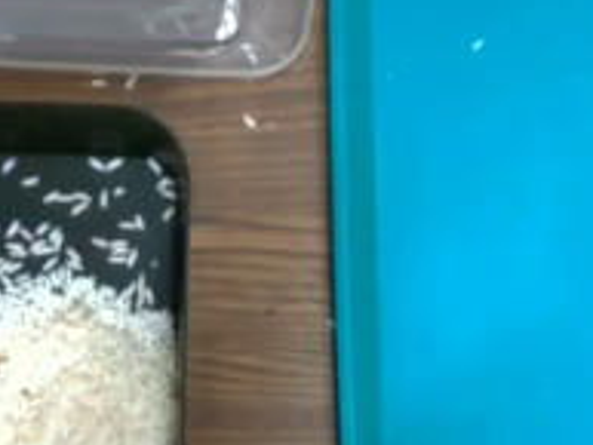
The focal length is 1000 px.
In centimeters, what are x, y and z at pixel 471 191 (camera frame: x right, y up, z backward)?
(6.9, 1.2, -38.5)

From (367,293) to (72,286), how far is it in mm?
107

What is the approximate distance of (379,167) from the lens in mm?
387

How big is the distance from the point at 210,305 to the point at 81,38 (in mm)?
108

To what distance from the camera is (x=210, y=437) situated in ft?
1.25

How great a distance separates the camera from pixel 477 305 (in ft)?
1.25

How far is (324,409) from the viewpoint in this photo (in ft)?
1.25

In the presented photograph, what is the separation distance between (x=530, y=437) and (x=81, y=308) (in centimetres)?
17.4

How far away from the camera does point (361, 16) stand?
390mm

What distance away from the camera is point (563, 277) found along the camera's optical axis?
380mm

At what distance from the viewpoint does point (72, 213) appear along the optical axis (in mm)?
388

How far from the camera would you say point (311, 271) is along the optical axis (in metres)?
0.39

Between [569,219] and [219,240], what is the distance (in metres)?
0.14

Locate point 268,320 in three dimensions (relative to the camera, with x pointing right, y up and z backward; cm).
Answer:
(-0.9, -3.7, -38.5)

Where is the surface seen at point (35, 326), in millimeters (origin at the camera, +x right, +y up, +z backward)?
(-91, -38, -382)

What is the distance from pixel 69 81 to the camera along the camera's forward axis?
15.61 inches
